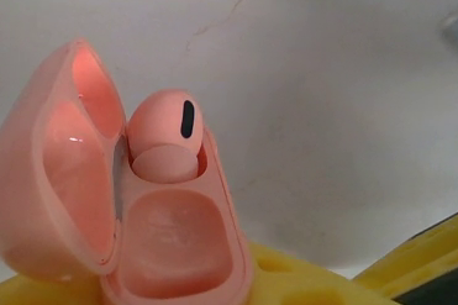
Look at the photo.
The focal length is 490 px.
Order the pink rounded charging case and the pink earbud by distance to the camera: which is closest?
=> pink rounded charging case
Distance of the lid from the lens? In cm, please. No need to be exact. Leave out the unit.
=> 6
